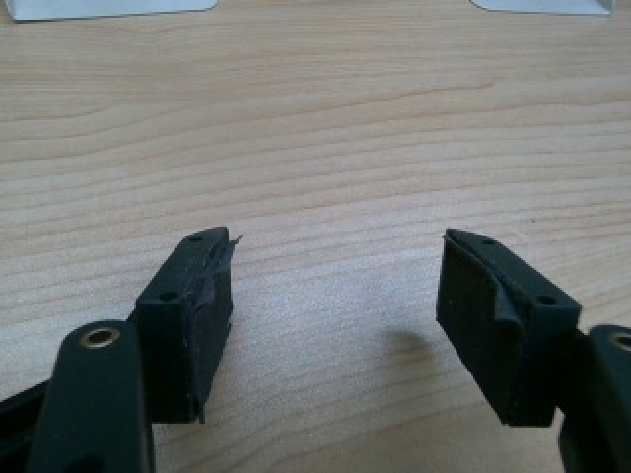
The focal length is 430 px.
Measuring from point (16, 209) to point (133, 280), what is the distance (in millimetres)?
41

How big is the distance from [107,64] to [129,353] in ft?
0.45

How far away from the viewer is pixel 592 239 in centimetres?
14.4

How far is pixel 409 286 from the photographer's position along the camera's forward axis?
122 mm

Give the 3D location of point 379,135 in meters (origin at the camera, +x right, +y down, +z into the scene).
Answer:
(0.023, -0.037, 0.158)

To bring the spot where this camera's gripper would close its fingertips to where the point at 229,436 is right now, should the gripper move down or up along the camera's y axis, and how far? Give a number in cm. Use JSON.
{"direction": "down", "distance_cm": 3.6}

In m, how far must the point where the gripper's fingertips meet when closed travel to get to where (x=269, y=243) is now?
0.02

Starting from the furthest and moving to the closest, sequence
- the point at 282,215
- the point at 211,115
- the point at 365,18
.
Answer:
1. the point at 365,18
2. the point at 211,115
3. the point at 282,215

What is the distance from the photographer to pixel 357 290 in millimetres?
118

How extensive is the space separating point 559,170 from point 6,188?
18.5 centimetres

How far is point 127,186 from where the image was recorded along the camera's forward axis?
12.6 centimetres

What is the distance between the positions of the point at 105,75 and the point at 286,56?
0.236 ft

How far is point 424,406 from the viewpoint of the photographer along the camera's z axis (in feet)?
0.34

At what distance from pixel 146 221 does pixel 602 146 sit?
17.5 cm

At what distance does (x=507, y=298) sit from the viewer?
0.07m

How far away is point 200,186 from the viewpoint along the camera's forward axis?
0.13 m

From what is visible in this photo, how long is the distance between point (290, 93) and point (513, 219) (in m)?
0.09

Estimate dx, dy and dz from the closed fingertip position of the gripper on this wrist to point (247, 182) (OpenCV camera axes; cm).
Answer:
(-2.5, -2.5, 2.1)

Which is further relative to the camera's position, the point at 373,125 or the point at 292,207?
the point at 373,125

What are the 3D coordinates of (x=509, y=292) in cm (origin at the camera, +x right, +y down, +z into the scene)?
(3.3, 1.0, 7.4)

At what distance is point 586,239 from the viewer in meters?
0.14

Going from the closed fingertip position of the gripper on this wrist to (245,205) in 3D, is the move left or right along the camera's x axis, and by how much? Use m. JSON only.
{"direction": "left", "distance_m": 0.025}

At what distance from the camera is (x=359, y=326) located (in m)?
0.11

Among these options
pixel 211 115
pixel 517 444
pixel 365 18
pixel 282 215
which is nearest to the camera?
pixel 517 444

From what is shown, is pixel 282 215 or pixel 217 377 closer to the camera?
pixel 217 377

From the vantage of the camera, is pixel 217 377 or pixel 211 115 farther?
pixel 211 115

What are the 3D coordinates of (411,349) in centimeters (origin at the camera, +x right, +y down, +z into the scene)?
(2.4, 2.9, 11.1)
